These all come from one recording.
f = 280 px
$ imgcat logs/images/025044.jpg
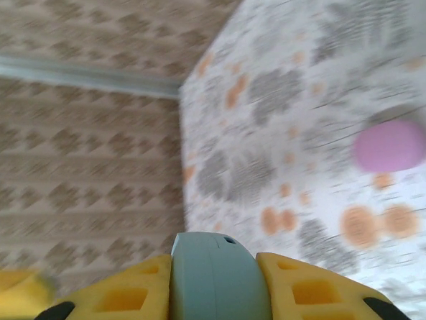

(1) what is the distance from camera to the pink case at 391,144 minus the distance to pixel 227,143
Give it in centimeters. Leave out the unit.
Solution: -30.7
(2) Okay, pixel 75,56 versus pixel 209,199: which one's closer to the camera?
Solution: pixel 209,199
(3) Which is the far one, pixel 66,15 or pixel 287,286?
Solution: pixel 66,15
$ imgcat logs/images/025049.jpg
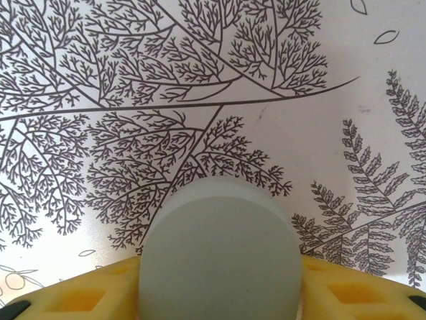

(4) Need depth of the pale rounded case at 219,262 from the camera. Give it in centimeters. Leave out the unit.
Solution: 6.9
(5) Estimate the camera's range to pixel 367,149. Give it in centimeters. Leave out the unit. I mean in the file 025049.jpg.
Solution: 8.4
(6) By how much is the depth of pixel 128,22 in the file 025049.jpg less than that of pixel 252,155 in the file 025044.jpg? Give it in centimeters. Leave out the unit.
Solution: 37.9
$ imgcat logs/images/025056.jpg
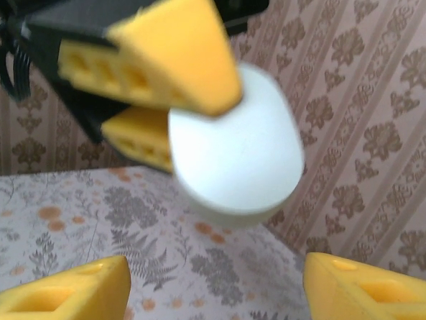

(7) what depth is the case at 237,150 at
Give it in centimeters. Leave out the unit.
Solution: 8.1
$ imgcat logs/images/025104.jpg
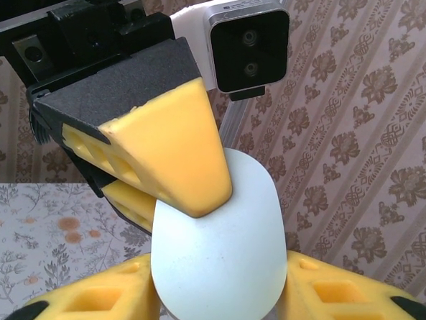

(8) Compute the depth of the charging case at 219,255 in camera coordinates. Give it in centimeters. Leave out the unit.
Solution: 7.7
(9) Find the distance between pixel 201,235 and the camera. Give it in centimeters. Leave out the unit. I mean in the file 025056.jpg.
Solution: 59.4
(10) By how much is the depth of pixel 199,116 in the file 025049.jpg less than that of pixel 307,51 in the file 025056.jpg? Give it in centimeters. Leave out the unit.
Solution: 54.0
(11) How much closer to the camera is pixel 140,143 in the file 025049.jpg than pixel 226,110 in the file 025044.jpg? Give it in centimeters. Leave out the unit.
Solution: 45.7
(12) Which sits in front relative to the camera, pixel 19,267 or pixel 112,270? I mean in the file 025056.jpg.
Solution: pixel 112,270
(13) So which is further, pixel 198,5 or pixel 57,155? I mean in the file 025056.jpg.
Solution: pixel 57,155
